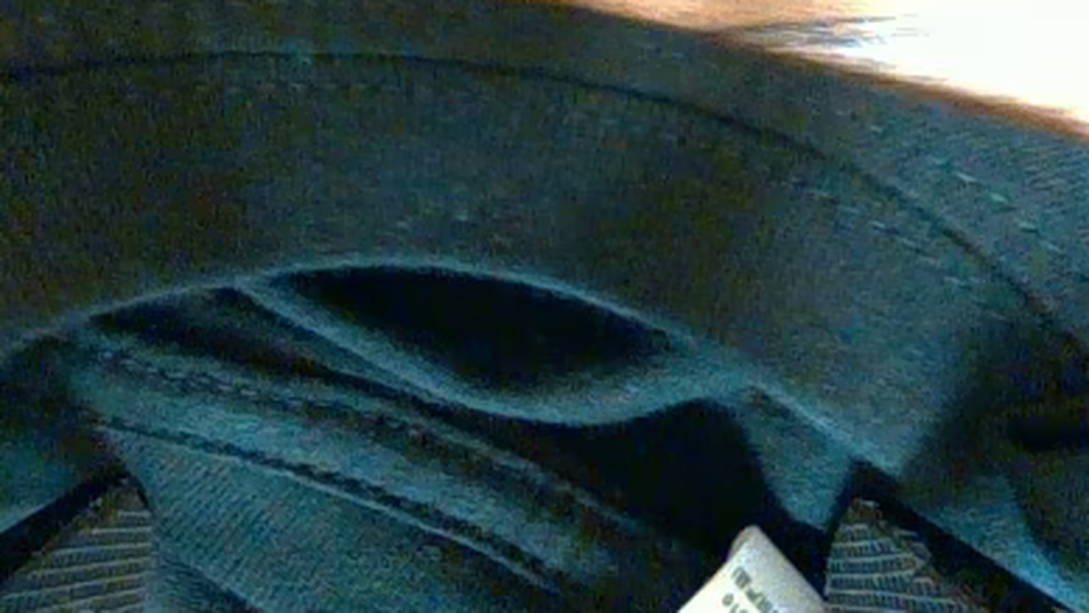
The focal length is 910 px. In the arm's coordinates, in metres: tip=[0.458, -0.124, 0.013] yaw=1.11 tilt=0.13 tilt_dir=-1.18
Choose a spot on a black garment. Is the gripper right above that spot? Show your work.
Black garment: pixel (488, 278)
Spot straight below the gripper: (493, 477)
Error right in the picture ≈ -0.001 m
Error up in the picture ≈ 0.024 m
Picture right, in the arm's axes = (cos(yaw), sin(yaw)) = (cos(1.11), sin(1.11)) = (0.445, 0.896)
Picture up, in the arm's axes = (-sin(yaw), cos(yaw)) = (-0.896, 0.445)
Move = error right × picture right + error up × picture up = -0.001 × (0.445, 0.896) + 0.024 × (-0.896, 0.445) = (-0.022, 0.010) m
Target = tip + move = (0.458, -0.124) + (-0.022, 0.010) = (0.436, -0.114) m
Length of the move = √((-0.022)² + 0.010²) = 0.024 m
Lined up (within 0.02 m)? 0.024 ≥ 0.02, so no
